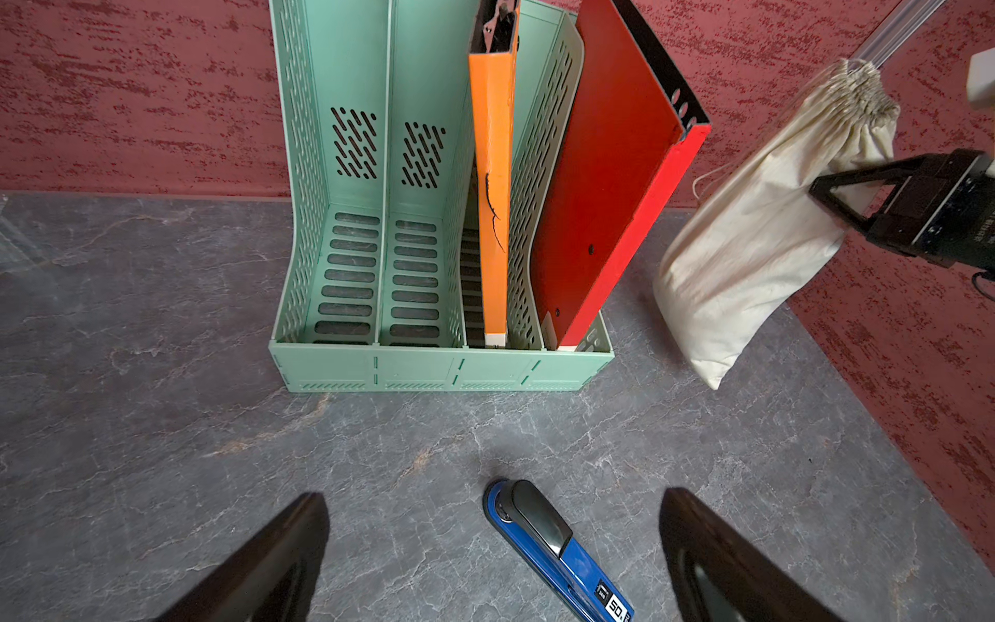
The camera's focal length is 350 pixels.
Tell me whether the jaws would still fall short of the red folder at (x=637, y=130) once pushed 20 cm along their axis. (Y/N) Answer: N.
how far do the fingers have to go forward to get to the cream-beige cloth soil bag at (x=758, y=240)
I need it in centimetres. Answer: 29.1 cm.
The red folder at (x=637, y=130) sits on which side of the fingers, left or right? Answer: Right.
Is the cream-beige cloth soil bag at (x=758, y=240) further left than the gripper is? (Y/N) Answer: N.
